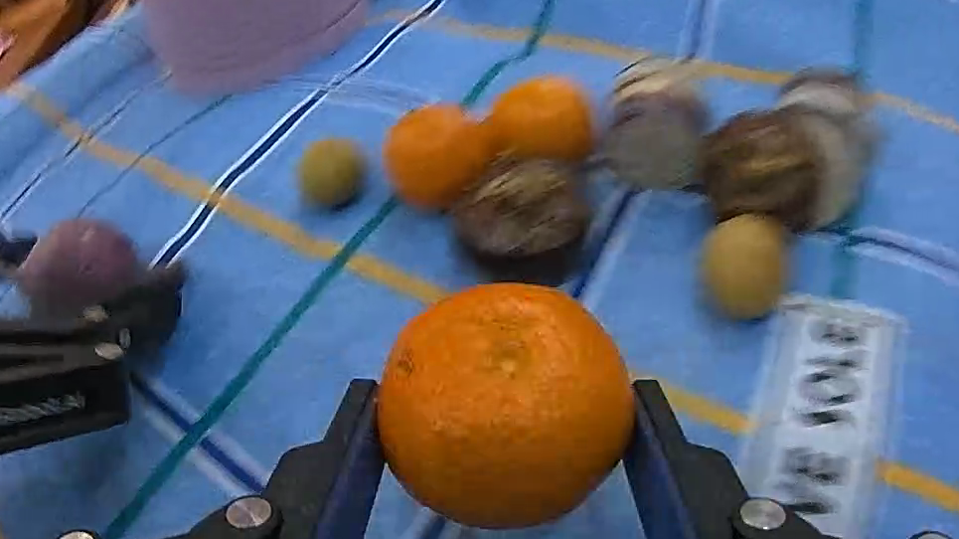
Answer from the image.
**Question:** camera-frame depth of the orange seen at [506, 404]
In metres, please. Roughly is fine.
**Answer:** 0.09 metres.

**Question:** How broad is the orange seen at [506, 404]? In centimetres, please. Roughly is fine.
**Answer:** 4 centimetres.

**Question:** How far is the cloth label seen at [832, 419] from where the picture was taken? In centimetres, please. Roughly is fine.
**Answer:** 14 centimetres.

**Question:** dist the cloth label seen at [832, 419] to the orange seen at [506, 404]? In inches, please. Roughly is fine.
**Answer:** 4 inches.

